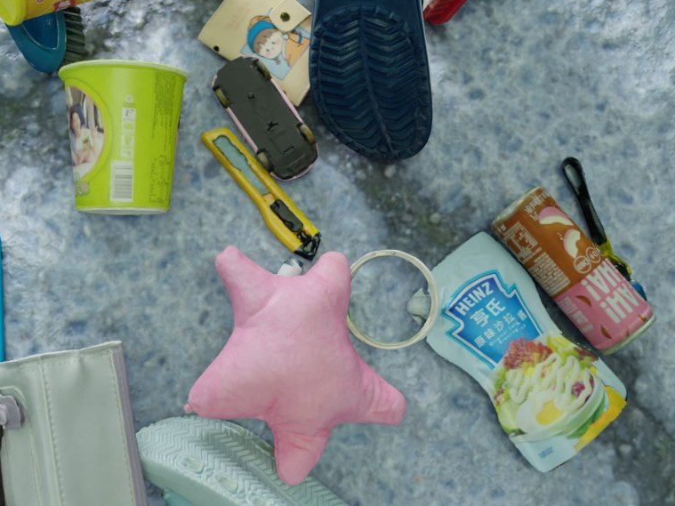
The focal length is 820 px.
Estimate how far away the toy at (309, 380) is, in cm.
66.5
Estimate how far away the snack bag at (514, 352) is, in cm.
70.6
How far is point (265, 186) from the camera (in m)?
0.733
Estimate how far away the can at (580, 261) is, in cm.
70.5
